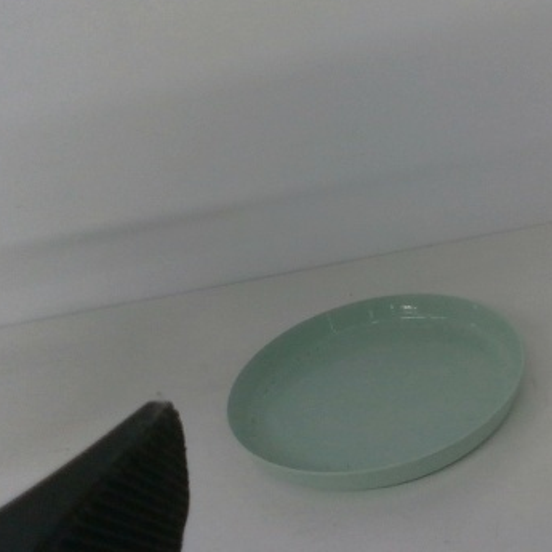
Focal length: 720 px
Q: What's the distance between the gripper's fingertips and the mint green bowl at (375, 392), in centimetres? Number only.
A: 33.5
